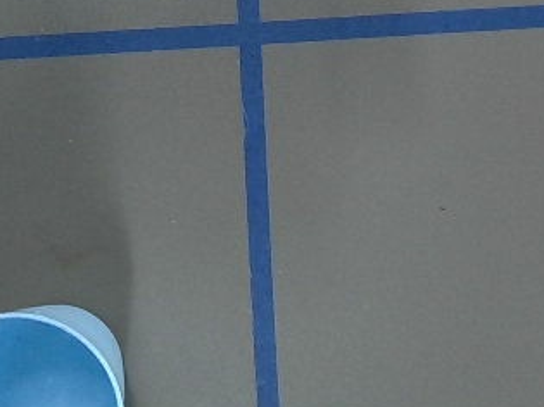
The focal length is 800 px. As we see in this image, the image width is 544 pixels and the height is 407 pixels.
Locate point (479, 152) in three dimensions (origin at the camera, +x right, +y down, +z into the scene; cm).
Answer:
(9.2, -2.3, 36.6)

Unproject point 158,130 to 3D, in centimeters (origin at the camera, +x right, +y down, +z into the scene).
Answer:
(-5.1, -3.3, 35.5)

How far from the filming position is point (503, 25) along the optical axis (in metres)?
0.364

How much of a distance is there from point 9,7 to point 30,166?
0.234 feet

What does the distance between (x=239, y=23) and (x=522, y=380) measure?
0.676 ft

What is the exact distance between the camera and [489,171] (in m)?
0.366

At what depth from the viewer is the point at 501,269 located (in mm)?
369

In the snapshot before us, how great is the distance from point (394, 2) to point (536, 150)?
9.2cm

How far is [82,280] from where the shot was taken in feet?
1.165

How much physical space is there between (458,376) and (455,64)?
0.141m

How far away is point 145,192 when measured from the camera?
1.166 ft

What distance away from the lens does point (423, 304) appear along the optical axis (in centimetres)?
36.7

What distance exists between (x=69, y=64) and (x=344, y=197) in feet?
0.448

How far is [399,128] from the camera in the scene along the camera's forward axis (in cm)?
36.3

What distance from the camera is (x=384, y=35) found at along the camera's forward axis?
1.182 ft

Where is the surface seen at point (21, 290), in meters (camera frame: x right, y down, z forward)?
(-0.113, 0.040, 0.353)

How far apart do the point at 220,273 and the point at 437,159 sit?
11.0cm

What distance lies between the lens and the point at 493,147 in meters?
0.366
